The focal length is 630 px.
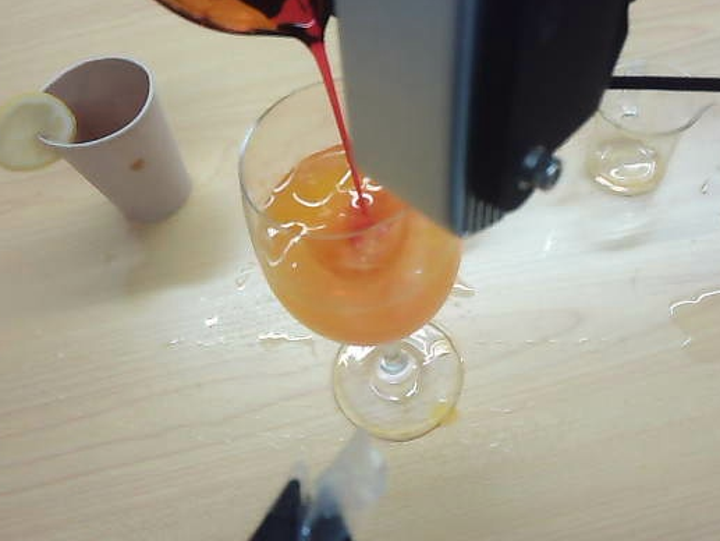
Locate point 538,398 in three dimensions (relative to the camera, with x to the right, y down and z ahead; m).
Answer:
(0.099, 0.070, 0.351)

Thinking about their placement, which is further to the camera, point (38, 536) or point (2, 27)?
point (2, 27)

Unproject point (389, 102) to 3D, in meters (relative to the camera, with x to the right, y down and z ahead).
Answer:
(0.004, -0.025, 0.094)

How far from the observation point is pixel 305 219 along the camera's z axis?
219mm

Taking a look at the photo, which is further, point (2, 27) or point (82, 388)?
point (2, 27)

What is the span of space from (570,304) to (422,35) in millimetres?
320

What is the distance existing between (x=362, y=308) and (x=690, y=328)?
238 millimetres

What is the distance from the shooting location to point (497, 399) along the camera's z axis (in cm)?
35.4

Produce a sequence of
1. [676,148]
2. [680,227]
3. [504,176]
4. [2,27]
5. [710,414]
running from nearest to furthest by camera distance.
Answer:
[504,176], [710,414], [680,227], [676,148], [2,27]

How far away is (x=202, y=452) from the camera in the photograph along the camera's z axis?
1.194ft

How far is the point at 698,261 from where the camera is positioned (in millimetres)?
377

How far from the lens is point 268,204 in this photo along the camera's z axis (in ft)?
0.725

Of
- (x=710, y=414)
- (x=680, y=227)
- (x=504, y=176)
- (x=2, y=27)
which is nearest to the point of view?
(x=504, y=176)

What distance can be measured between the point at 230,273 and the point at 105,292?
86 mm

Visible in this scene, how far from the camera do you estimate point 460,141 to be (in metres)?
0.090

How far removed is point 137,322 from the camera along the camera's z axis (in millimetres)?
412

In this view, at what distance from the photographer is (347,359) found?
37.8 cm

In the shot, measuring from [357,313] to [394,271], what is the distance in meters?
0.020

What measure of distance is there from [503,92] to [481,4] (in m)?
0.013

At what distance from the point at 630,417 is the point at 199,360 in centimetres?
24.9

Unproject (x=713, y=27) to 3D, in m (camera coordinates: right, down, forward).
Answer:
(0.264, -0.181, 0.465)

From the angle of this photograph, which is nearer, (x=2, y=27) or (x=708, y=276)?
(x=708, y=276)

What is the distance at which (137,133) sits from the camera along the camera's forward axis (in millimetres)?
374
